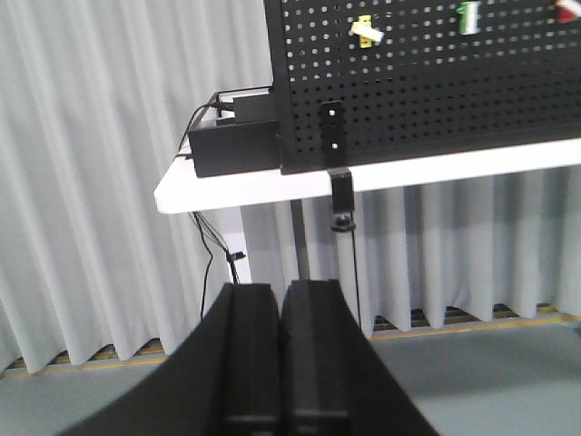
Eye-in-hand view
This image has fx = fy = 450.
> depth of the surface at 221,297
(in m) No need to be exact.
approx. 0.11 m
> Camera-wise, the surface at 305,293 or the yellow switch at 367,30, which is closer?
the surface at 305,293
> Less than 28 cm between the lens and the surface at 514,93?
no
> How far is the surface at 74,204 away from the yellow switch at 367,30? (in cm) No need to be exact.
approx. 114 cm
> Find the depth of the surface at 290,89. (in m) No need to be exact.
approx. 0.59 m
